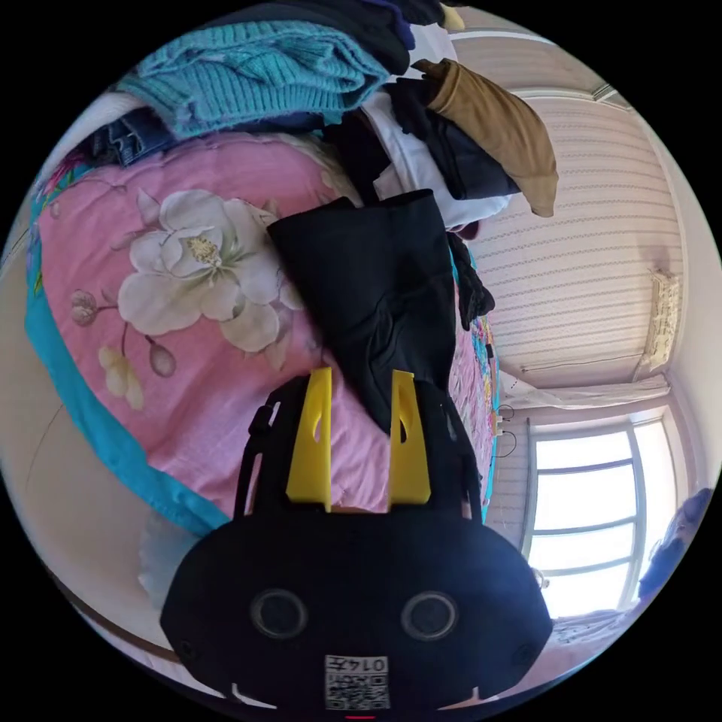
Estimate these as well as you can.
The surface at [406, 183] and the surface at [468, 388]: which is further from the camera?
I'd go with the surface at [468, 388].

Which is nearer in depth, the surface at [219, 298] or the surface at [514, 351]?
The surface at [219, 298] sits closer.

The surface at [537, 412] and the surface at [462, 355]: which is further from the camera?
It would be the surface at [537, 412].

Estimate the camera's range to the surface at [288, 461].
Maybe 7.0 cm.

